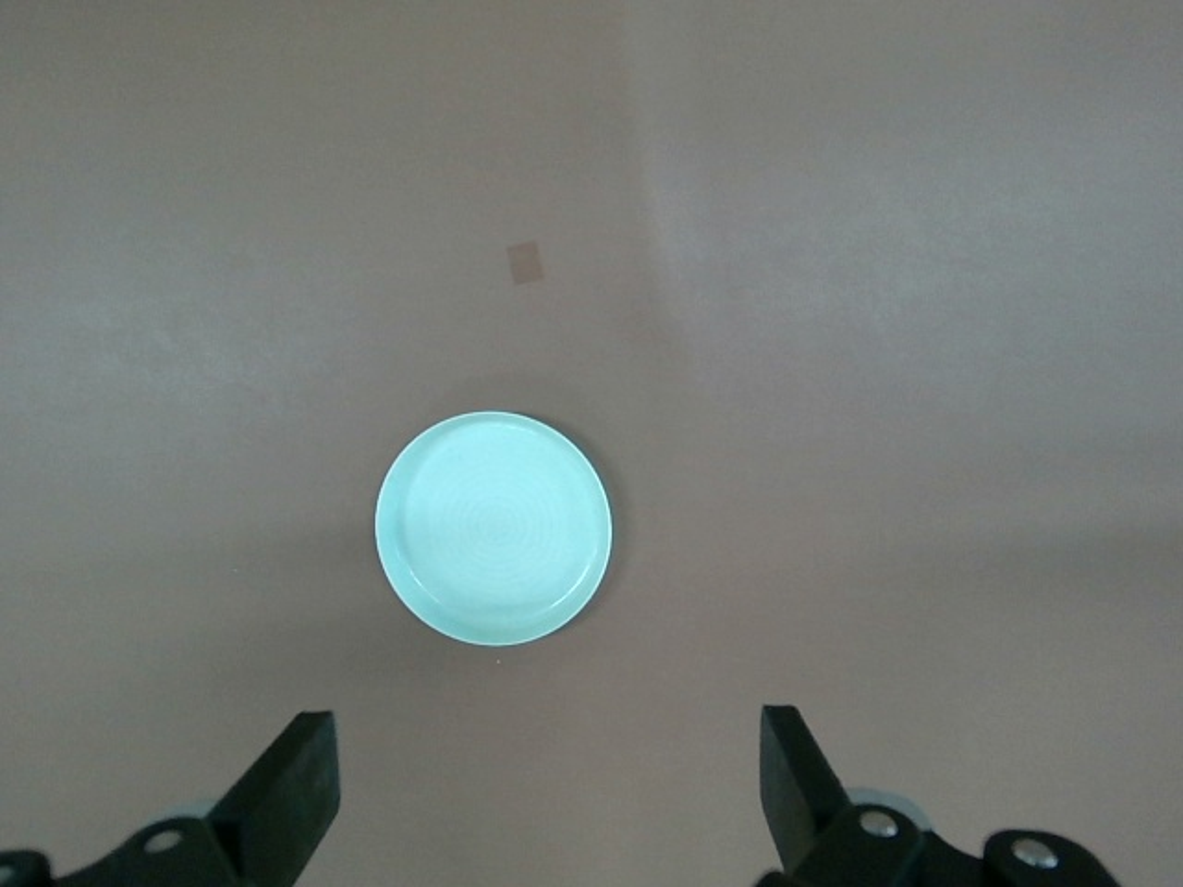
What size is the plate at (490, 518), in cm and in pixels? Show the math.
Actual size ≈ 18.6 cm
Edges: (376, 528), (610, 528)
Size in pixels = 610 - 376 = 234 px
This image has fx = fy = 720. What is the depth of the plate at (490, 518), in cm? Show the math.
Depth = focal length · actual size / size in pixels = 720 · 18.6 / 234 = 57.2 cm
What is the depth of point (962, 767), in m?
0.57
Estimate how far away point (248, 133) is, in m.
0.55
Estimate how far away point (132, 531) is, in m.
0.59
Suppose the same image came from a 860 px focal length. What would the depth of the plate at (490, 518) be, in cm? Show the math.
Depth = focal length · actual size / size in pixels = 860 · 18.6 / 234 = 68.4 cm
